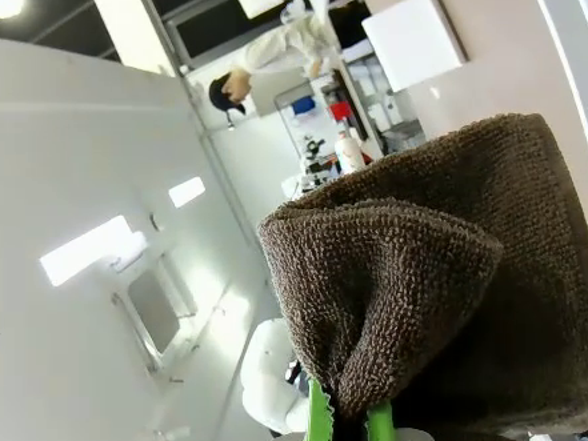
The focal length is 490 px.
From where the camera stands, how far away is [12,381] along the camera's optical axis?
171.6 cm

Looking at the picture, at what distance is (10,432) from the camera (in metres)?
1.580

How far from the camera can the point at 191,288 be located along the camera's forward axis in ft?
12.343

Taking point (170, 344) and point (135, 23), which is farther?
point (135, 23)

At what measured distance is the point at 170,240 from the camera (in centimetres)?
376.1

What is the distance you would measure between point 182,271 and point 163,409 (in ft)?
4.221

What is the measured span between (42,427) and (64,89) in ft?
7.576

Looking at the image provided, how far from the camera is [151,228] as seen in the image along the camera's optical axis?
3520mm

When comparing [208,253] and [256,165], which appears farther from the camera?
[256,165]

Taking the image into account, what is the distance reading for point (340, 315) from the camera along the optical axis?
0.405ft

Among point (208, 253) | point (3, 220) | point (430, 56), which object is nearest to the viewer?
point (430, 56)

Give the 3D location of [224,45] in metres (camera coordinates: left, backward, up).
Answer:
(0.827, -5.764, 2.187)

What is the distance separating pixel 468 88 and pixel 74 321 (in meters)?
2.253

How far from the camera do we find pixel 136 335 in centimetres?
278.6

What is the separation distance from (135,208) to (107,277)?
80.2cm

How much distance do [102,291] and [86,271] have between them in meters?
0.160

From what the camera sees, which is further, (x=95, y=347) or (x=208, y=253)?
(x=208, y=253)

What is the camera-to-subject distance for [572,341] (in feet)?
0.418

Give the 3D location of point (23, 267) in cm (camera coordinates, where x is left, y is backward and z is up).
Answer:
(129.0, -206.9, -20.5)

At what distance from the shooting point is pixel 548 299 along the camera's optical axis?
0.129 metres

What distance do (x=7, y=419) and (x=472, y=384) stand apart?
6.670 ft

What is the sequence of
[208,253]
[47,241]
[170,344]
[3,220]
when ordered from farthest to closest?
[208,253] > [170,344] > [47,241] > [3,220]

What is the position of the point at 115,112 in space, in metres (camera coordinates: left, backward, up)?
(1.442, -3.737, 0.907)
